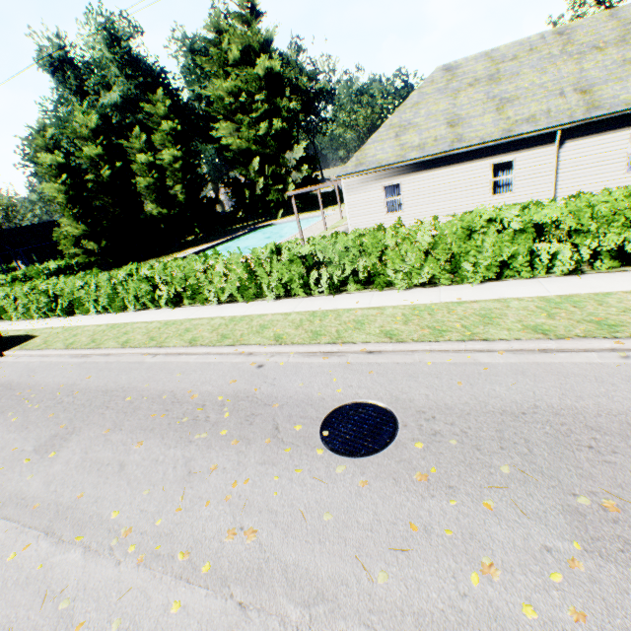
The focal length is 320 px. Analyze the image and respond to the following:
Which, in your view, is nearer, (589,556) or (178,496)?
(589,556)

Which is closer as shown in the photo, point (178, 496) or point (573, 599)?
point (573, 599)

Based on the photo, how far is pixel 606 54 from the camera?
13812 mm

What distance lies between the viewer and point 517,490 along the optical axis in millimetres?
3279

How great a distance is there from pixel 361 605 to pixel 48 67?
58.7 metres

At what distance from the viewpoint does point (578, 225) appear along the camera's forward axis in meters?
7.05

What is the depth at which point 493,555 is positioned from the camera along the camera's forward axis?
9.20 feet

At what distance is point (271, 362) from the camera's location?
6.91 metres

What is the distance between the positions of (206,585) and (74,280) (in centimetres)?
1448

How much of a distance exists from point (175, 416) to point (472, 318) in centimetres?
616

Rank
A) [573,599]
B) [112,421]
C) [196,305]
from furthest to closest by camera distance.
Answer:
1. [196,305]
2. [112,421]
3. [573,599]

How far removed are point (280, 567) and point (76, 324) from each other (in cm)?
1391

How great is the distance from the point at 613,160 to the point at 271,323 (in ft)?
52.5

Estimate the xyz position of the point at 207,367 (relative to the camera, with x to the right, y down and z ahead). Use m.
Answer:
(-2.51, 1.20, 7.32)

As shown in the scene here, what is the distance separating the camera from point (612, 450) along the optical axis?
3.47m

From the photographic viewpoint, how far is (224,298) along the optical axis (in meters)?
10.9

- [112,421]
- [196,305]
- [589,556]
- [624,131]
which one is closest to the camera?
[589,556]

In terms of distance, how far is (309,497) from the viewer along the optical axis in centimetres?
371

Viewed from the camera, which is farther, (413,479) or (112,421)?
(112,421)

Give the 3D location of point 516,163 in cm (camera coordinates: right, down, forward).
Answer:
(913, -693, 1435)

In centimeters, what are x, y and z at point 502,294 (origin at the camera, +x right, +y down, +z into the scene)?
(436, -49, 736)

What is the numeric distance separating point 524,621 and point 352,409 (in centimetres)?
288

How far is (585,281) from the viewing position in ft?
23.2
